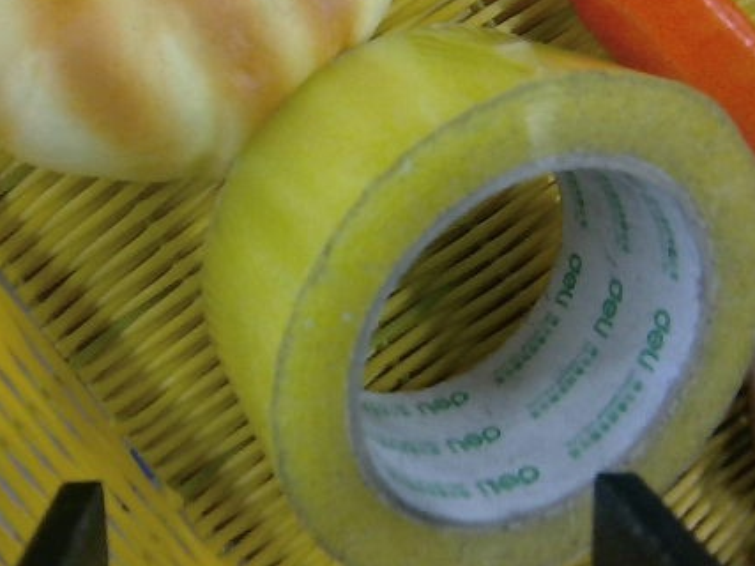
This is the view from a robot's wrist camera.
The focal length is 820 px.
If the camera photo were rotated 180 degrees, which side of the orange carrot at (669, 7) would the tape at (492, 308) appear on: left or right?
Right.
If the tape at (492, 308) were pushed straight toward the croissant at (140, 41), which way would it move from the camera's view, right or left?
Left.
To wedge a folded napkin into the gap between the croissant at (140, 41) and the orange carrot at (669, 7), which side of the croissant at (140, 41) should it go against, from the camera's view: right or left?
Right.
